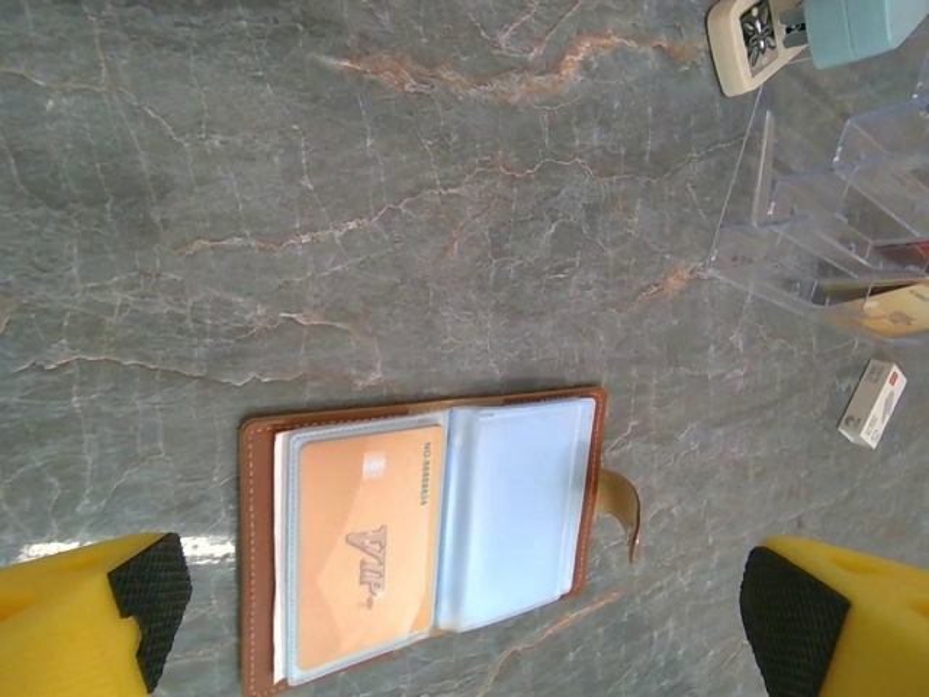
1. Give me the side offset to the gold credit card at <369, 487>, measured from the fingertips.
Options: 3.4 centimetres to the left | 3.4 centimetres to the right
3.4 centimetres to the left
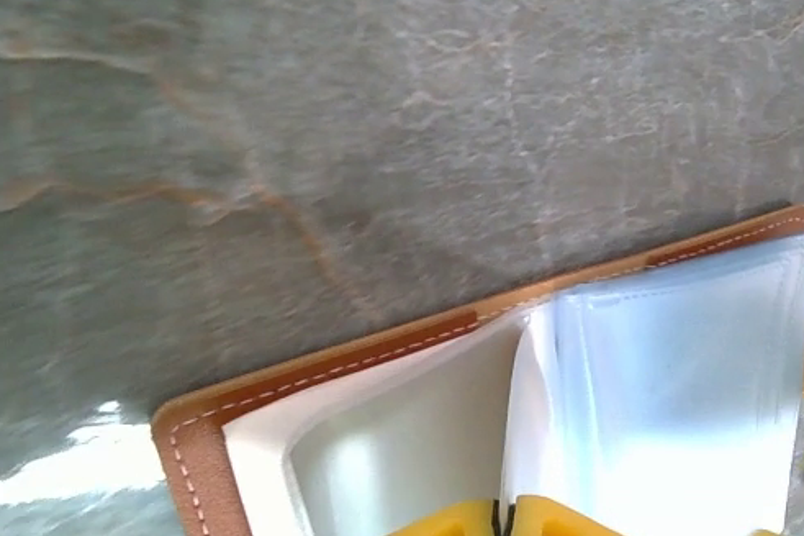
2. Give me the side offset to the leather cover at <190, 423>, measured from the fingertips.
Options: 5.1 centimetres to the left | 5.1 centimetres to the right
5.1 centimetres to the left
